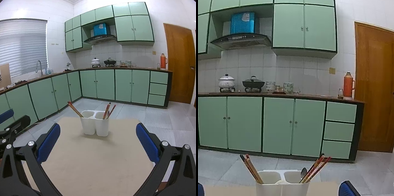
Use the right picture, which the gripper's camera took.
| point (318, 195) distance to camera (cm) | 51 |
| measured depth of point (351, 69) (cm) | 238 |
| range to point (215, 136) (cm) | 197 |
